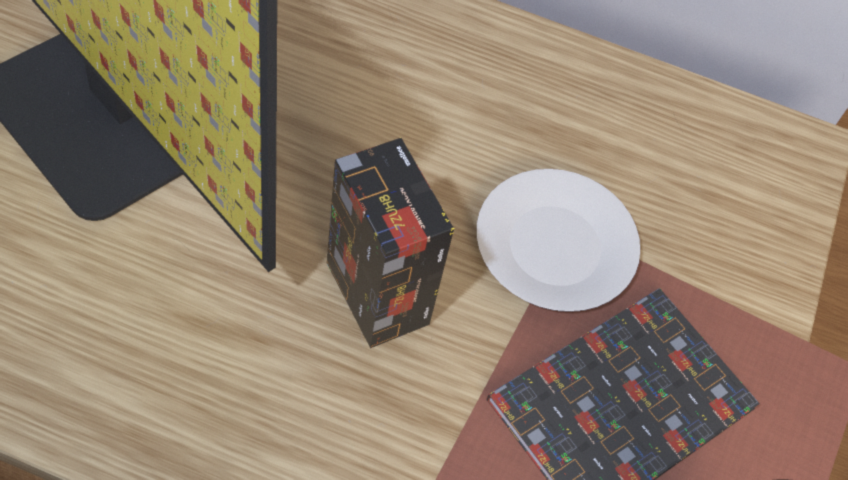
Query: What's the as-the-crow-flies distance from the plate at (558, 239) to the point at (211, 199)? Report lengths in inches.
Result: Estimated: 13.8 in.
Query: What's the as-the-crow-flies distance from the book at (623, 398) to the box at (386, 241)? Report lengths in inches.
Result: Estimated: 11.4 in.
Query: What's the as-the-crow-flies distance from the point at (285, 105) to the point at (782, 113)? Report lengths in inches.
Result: Estimated: 21.6 in.
